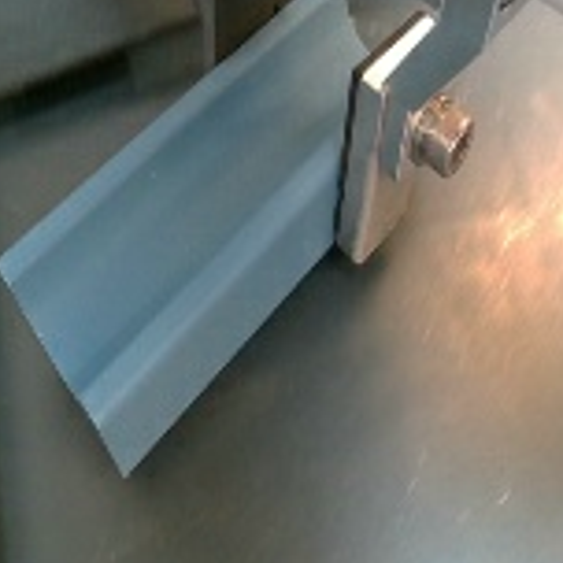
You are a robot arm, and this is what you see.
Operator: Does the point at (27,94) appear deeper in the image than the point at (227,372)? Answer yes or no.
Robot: Yes
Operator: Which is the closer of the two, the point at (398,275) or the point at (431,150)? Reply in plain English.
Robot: When the point at (398,275) and the point at (431,150) are compared by distance to the camera, the closer is the point at (431,150).
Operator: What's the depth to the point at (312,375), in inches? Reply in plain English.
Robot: From the viewpoint of this photo, the point at (312,375) is 5.3 in away.
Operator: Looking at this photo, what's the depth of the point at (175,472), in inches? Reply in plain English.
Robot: The distance from the camera to the point at (175,472) comes out to 4.9 in.
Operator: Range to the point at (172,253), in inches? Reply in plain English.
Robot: The point at (172,253) lies at roughly 4.9 in from the camera.
